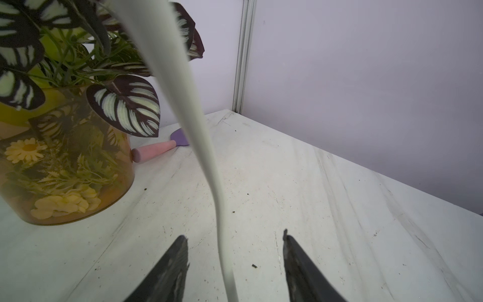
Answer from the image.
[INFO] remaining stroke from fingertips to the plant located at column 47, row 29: 7 centimetres
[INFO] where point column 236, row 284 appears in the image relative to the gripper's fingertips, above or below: below
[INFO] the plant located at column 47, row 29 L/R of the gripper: left
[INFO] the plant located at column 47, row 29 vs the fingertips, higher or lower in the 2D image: higher
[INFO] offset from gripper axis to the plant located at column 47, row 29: left: 13 centimetres / up: 10 centimetres
